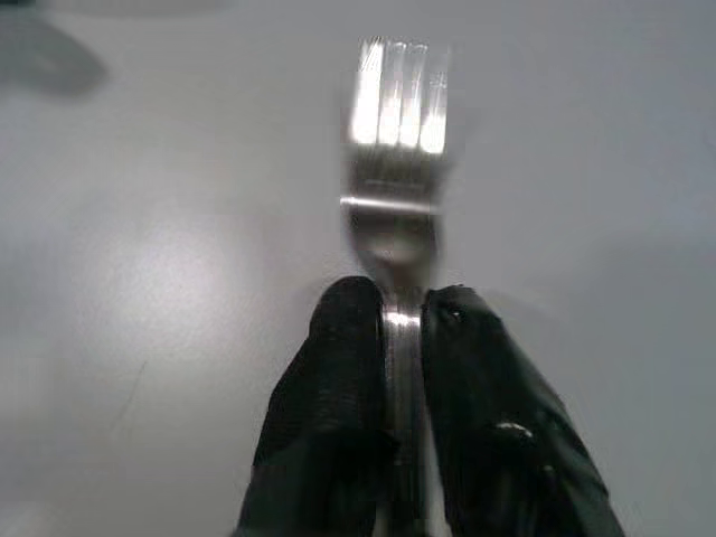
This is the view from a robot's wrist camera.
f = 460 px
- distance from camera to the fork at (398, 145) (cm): 11.7
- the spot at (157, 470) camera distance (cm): 9.0
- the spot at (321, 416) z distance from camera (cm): 6.3
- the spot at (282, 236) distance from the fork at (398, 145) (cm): 3.8
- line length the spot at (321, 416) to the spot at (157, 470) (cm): 5.0
